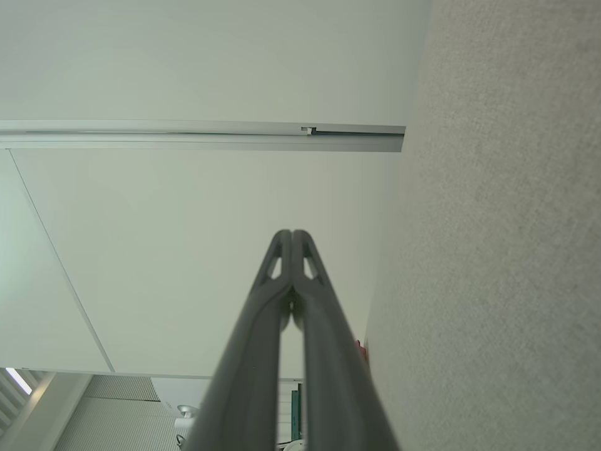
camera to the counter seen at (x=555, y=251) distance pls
6 in
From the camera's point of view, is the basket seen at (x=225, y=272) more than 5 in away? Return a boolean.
not in view
